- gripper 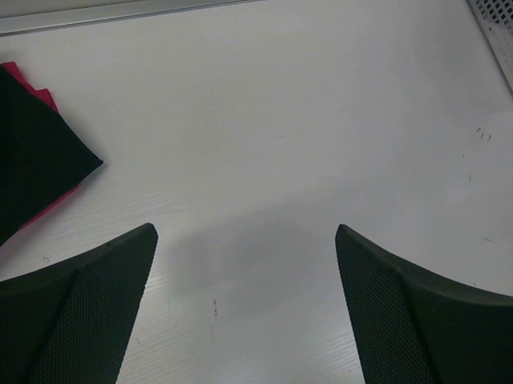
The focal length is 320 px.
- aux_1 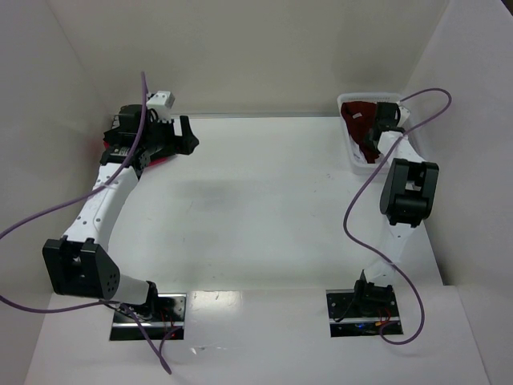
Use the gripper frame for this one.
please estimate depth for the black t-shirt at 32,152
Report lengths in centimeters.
31.9cm
